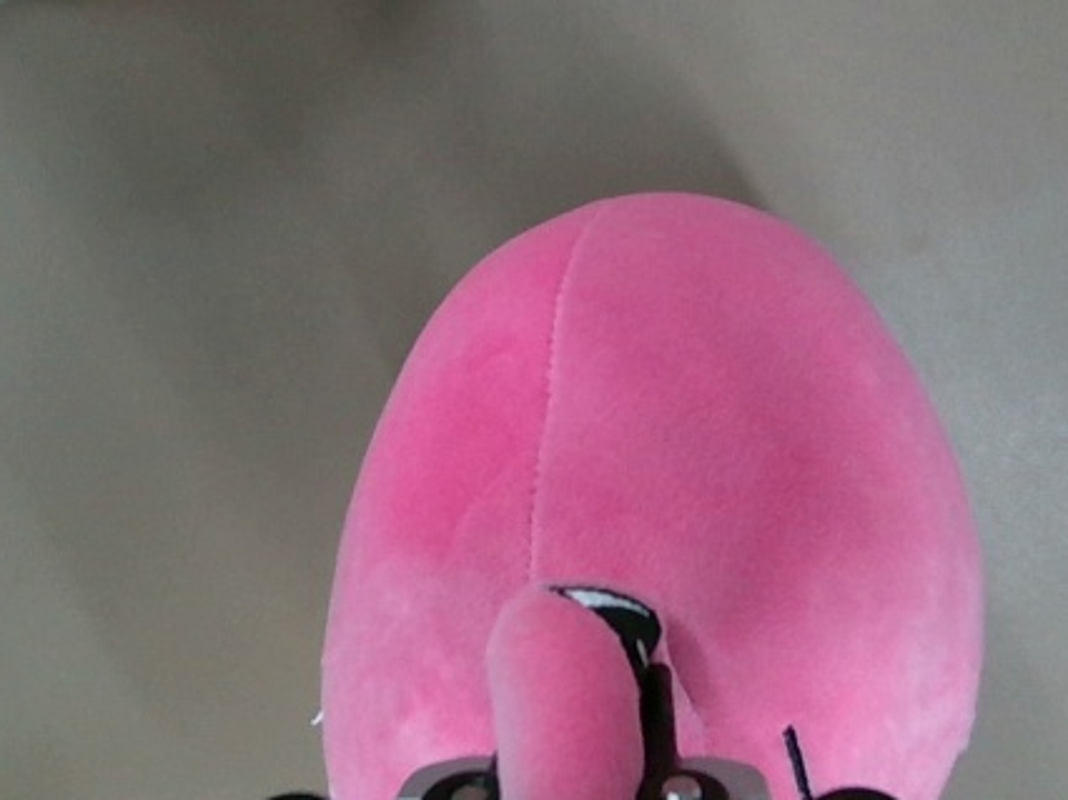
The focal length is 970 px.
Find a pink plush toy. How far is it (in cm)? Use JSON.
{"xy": [653, 407], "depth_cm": 17.4}
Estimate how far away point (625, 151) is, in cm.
38.9
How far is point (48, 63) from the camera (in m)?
0.424
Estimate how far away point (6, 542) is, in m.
0.456
